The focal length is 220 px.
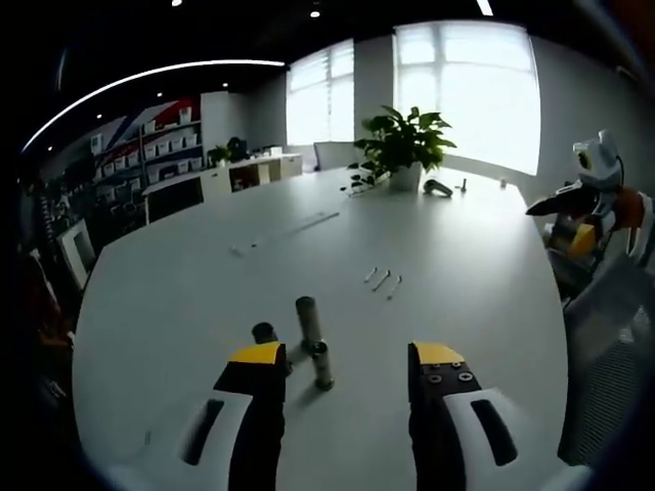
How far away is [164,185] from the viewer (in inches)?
77.63

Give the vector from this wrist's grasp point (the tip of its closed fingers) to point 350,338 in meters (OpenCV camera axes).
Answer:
(0.005, 0.040, 0.117)

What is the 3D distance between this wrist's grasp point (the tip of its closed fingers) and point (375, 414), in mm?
96

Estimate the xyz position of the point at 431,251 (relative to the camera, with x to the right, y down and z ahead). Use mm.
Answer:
(173, 1, 404)

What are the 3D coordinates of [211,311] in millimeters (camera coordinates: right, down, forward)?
(-186, 86, 257)

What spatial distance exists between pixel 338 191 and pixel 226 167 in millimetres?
2322

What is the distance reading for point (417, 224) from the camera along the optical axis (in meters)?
0.522

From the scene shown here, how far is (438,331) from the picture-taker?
232mm

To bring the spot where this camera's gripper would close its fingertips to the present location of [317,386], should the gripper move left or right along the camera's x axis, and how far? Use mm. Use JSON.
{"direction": "left", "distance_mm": 28}

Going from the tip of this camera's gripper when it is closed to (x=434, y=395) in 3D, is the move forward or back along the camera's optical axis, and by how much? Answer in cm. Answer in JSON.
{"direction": "back", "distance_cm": 5.2}

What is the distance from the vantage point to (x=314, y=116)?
3224mm

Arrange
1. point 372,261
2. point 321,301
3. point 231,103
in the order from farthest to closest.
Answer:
1. point 231,103
2. point 372,261
3. point 321,301

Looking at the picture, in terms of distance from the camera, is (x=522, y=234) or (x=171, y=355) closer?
(x=171, y=355)

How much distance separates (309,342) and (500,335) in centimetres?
23.9

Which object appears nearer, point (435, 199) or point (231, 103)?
point (435, 199)

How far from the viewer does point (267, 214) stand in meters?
0.596

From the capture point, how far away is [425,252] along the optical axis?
0.401 metres

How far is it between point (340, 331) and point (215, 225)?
49.6 centimetres

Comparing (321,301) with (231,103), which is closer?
(321,301)

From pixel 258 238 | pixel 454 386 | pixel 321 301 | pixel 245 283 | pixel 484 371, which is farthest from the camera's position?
pixel 258 238

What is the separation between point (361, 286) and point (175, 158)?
16.908ft

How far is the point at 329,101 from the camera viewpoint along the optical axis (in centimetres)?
291.9

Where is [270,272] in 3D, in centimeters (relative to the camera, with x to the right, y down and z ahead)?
(-12.0, 3.6, 34.5)

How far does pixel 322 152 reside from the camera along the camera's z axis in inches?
61.62

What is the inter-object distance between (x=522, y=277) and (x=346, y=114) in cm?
329.3

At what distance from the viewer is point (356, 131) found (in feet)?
8.919

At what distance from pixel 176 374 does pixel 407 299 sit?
0.315m
